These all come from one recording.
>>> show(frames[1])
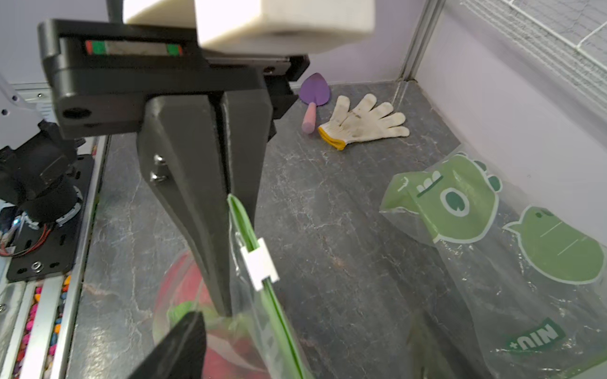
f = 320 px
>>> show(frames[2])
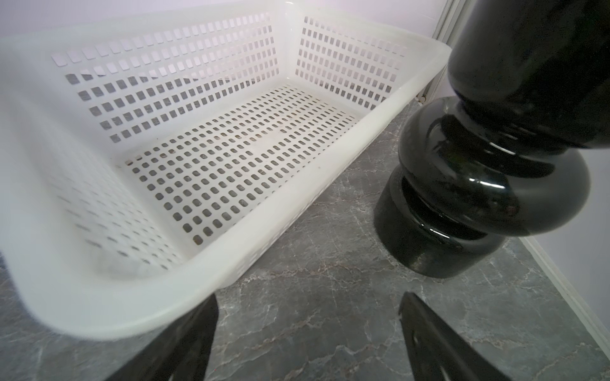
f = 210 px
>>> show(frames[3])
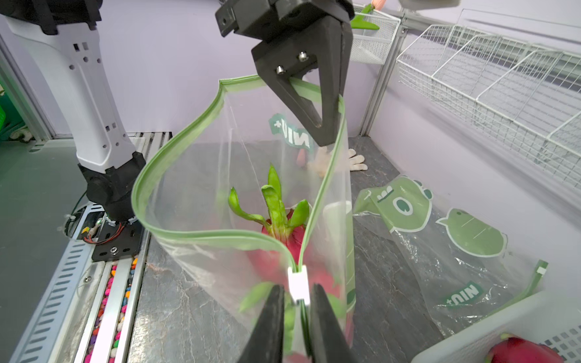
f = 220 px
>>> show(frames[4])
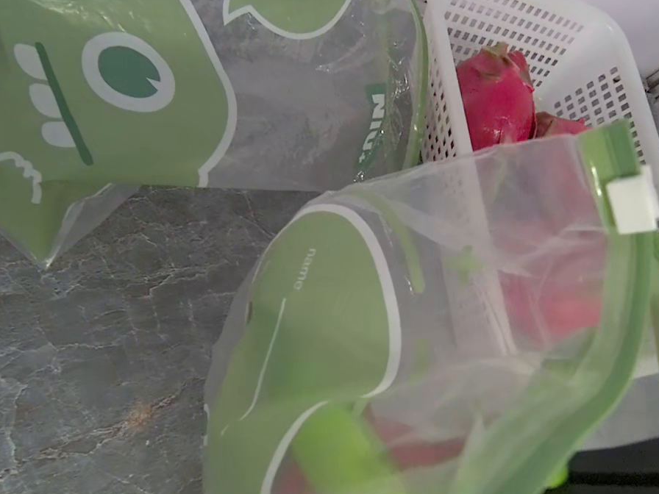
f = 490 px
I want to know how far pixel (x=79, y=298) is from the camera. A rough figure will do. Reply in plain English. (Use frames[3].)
Pixel (x=79, y=298) sits about 0.37 metres away.
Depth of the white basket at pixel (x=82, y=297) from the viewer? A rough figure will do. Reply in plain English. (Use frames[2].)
Maybe 0.06 metres.
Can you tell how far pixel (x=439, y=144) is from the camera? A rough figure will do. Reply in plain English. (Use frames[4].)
Estimated at 0.40 metres.
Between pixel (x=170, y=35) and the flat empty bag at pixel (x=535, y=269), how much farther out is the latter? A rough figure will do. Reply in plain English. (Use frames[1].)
Roughly 0.30 metres farther from the camera.
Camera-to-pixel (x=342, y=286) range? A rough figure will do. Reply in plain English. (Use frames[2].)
Somewhere near 0.17 metres.
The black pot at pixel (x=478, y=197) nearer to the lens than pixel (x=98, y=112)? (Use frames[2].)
yes
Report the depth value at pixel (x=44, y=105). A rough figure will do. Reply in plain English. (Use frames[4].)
It's 0.27 metres away.
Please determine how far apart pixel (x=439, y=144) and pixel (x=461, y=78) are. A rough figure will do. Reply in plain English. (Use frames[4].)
I get 0.06 metres.
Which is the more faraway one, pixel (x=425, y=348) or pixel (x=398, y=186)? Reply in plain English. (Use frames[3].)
pixel (x=398, y=186)
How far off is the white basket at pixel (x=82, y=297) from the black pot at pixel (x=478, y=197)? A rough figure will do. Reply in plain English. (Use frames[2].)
I get 0.17 metres.
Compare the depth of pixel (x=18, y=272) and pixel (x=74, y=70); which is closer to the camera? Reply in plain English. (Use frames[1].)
Pixel (x=74, y=70) is the nearer one.
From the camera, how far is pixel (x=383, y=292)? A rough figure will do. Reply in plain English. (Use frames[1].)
0.47 metres.
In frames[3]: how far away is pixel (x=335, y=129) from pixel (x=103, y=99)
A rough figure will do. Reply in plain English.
roughly 0.35 metres
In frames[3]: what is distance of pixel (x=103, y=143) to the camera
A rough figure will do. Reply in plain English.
Roughly 0.34 metres.
